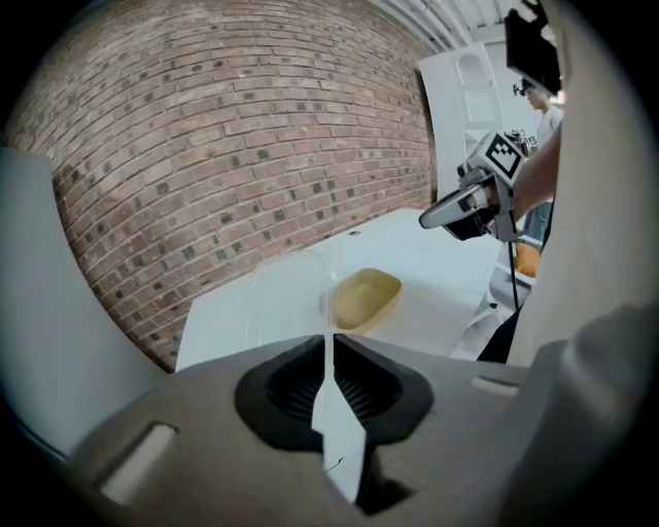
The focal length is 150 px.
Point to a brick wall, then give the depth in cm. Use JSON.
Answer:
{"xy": [238, 135], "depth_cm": 40.1}

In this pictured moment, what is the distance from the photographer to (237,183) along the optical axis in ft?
1.513

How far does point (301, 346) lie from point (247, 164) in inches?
23.75

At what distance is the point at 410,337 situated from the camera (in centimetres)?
24.5

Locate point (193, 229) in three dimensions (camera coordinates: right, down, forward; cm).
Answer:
(-46.7, -11.0, 42.3)

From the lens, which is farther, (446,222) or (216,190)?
(216,190)

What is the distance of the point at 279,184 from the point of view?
0.544 metres

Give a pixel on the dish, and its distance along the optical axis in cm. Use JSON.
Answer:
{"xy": [366, 297], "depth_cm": 34.8}

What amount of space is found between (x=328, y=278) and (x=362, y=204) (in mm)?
529

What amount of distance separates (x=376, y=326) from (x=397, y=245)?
348 millimetres

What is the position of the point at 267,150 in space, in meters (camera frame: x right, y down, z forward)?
(-0.230, -0.404, 0.475)

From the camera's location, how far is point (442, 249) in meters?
0.452

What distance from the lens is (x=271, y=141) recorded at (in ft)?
1.536

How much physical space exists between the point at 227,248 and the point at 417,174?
1309mm

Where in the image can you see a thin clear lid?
(292, 300)

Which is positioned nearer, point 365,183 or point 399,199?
point 365,183

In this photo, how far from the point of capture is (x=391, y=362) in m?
0.065

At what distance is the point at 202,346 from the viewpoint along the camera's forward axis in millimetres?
293

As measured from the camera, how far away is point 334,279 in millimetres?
441

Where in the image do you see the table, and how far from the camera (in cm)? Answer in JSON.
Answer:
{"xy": [442, 273], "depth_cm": 36.2}

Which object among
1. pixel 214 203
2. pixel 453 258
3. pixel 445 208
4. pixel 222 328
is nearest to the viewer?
pixel 445 208
